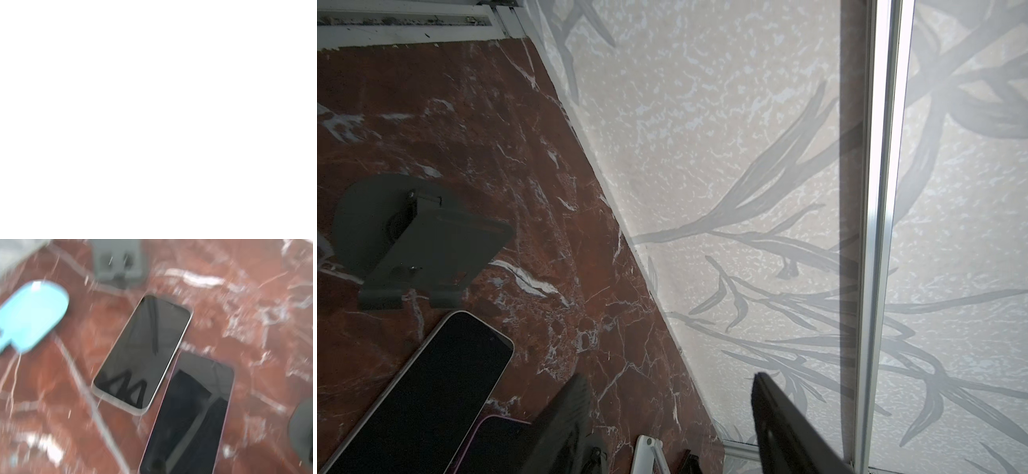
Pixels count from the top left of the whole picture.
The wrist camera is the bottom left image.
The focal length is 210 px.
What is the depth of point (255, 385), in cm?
25.3
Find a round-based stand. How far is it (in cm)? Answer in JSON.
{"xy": [305, 427], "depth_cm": 23.5}
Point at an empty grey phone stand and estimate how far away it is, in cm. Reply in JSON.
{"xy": [115, 243], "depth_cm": 25.5}
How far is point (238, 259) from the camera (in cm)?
33.1
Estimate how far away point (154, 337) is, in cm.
26.3
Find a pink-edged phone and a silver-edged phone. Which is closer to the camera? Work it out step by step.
Pink-edged phone: pixel (187, 427), depth ≈ 22.8 cm
Silver-edged phone: pixel (143, 355), depth ≈ 25.4 cm
Compare the depths: 22.8 < 25.4
Closer to the camera: pink-edged phone
